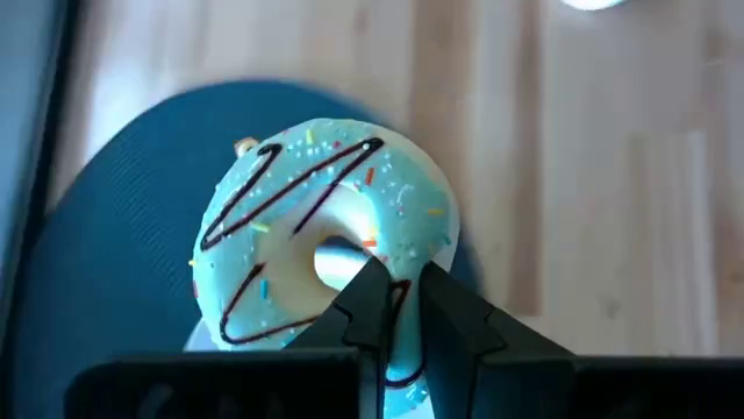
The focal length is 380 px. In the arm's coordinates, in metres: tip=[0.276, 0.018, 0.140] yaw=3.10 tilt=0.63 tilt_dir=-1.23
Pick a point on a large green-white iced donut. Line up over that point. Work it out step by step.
Large green-white iced donut: at (320, 233)
Where the gripper would land: (449, 292)
Gap right in the image ≈ -0.025 m
Gap up in the image ≈ 0.013 m
Image right, in the arm's axes = (cos(yaw), sin(yaw)) = (cos(3.10), sin(3.10)) = (-0.999, 0.042)
Image up, in the arm's axes = (-sin(yaw), cos(yaw)) = (-0.042, -0.999)
Move = gap right × image right + gap up × image up = -0.025 × (-0.999, 0.042) + 0.013 × (-0.042, -0.999) = (0.024, -0.014) m
New position = tip + move = (0.276, 0.018) + (0.024, -0.014) = (0.300, 0.004) m
Distance to move = √(0.024² + (-0.014)²) = 0.028 m
Already lined up (within 0.02 m)? 0.028 ≥ 0.02, so no
